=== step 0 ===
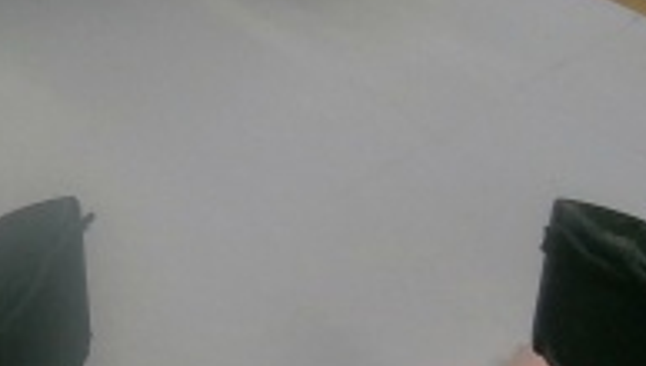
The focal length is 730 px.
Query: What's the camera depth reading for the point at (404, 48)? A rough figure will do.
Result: approximately 35 cm
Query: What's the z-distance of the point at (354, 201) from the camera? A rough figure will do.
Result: approximately 25 cm
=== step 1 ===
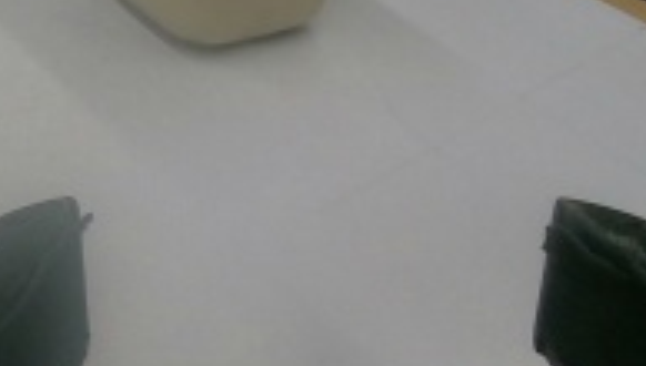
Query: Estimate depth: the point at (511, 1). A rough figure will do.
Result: approximately 41 cm
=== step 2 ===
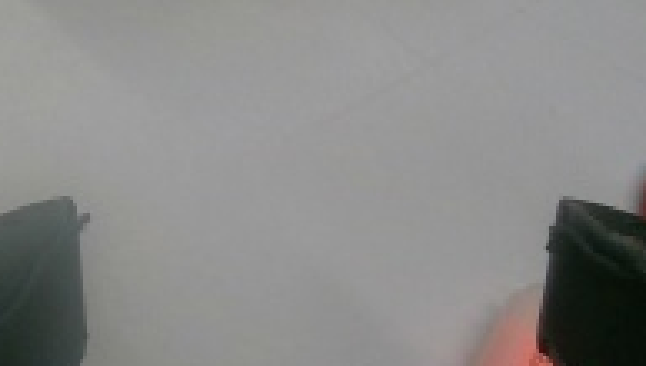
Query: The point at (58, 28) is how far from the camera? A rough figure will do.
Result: approximately 23 cm
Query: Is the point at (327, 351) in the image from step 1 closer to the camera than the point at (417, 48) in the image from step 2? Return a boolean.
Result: true
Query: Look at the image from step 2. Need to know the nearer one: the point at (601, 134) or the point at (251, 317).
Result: the point at (251, 317)
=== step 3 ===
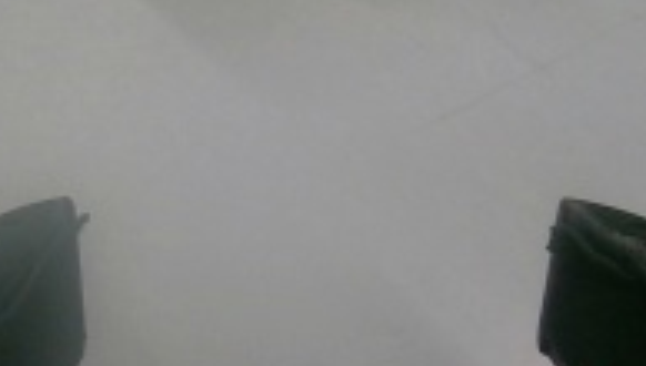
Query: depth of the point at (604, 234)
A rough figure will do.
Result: approximately 9 cm
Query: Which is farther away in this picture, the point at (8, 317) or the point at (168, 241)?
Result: the point at (168, 241)
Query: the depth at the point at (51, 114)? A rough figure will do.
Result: approximately 20 cm
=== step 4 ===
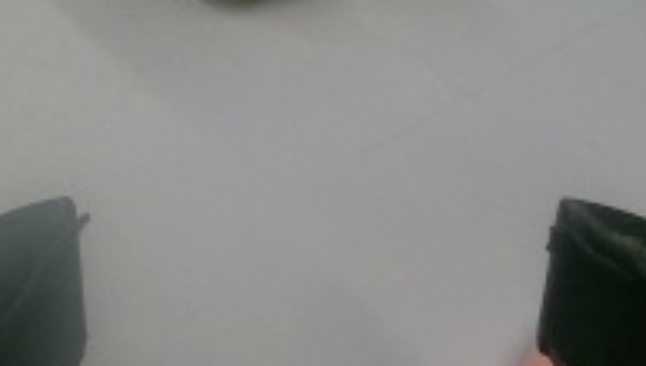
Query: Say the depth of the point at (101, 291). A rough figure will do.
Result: approximately 17 cm
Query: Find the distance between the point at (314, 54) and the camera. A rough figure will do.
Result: approximately 28 cm
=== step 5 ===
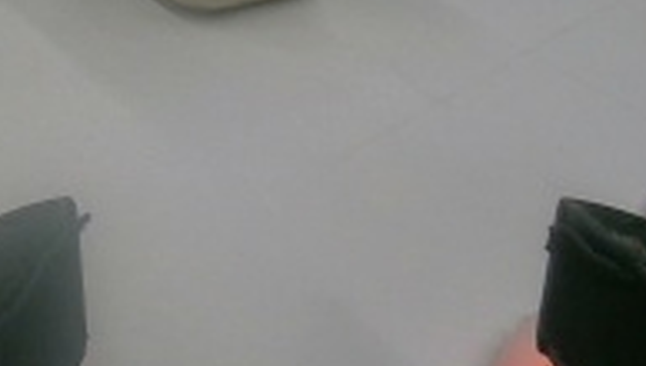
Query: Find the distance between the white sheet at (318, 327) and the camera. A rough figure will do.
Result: approximately 18 cm
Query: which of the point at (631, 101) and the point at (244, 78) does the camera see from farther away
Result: the point at (631, 101)
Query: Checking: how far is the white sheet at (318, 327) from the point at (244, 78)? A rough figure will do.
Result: approximately 11 cm
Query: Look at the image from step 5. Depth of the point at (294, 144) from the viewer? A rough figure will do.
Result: approximately 24 cm
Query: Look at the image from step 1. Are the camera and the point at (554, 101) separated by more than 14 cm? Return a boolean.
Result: true
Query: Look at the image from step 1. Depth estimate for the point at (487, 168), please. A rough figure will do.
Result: approximately 28 cm
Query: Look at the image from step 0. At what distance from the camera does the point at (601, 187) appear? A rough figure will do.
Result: approximately 29 cm
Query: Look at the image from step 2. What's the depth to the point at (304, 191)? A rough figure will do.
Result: approximately 20 cm
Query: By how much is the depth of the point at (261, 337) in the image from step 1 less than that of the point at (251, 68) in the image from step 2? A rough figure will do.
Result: 5 cm
